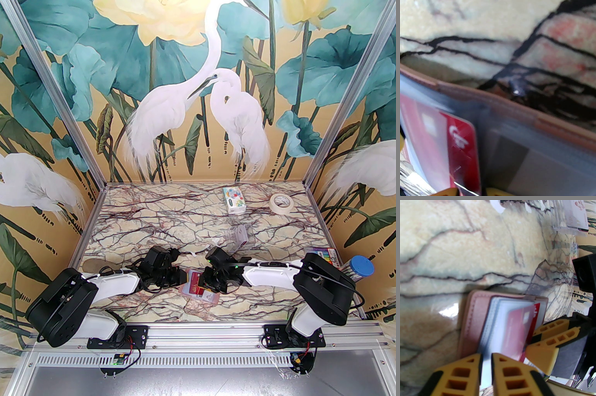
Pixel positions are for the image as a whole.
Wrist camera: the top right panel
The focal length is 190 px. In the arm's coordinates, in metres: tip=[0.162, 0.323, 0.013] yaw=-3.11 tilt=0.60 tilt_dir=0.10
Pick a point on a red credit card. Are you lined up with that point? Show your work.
Red credit card: pixel (462, 144)
Spot straight below the gripper: (477, 180)
Error right in the picture ≈ -0.007 m
Error up in the picture ≈ 0.026 m
Picture right, in the arm's axes = (cos(yaw), sin(yaw)) = (cos(-3.11), sin(-3.11)) = (-1.000, -0.032)
Picture up, in the arm's axes = (-sin(yaw), cos(yaw)) = (0.032, -1.000)
Move = error right · picture right + error up · picture up = -0.007 · (-1.000, -0.032) + 0.026 · (0.032, -1.000) = (0.008, -0.026) m
Goal = tip + move = (0.162, 0.323) + (0.008, -0.026) = (0.170, 0.297) m
Distance to move = √(0.008² + (-0.026)²) = 0.027 m
Lined up (within 0.02 m)? 0.027 ≥ 0.02, so no
